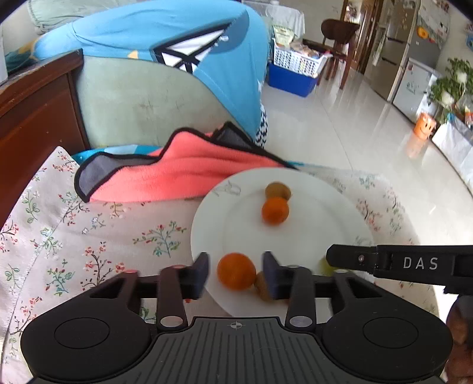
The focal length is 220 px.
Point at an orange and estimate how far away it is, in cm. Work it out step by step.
Pixel: (275, 211)
Opposite edges: (275, 197), (275, 225)
Size in the image = 225 - 197 = 28 px
Real size ~ 3.0 cm
Depth = focal length * real size / size in the image = 220 * 3.0 / 28 = 23.6 cm
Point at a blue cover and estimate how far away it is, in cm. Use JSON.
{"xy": [217, 40], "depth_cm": 22.4}
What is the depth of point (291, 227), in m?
0.24
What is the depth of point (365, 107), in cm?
171.3
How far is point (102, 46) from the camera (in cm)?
21.8
